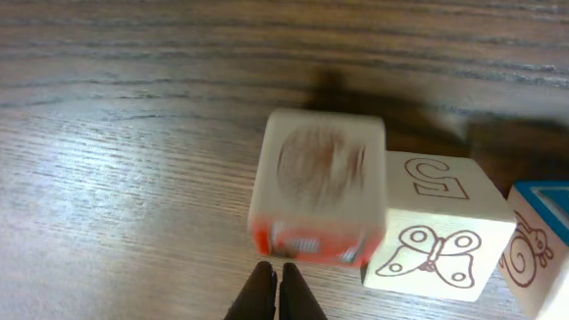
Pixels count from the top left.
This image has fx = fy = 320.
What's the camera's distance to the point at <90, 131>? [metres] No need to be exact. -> 0.11m.
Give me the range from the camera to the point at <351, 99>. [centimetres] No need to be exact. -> Maybe 9cm.
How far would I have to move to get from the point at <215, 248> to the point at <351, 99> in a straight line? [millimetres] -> Somewhere around 83mm.
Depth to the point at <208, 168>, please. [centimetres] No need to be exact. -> 11cm.
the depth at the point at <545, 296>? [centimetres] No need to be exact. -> It's about 8cm away.
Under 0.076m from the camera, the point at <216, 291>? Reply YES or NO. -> NO
